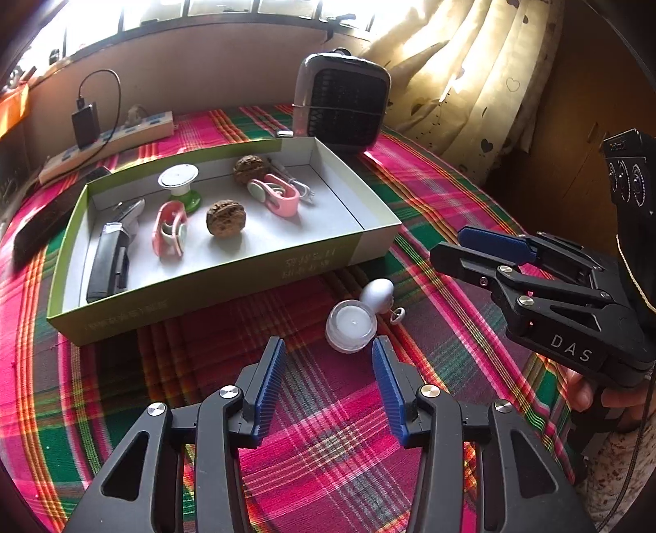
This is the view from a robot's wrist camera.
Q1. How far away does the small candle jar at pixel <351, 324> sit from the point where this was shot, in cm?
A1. 13.6 centimeters.

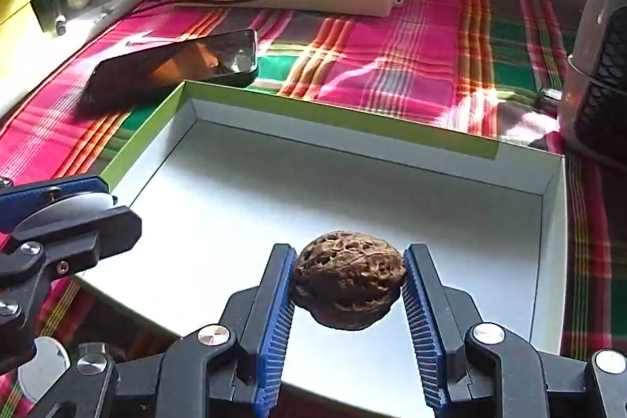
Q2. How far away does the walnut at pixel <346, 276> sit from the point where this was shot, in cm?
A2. 10.2 centimeters.

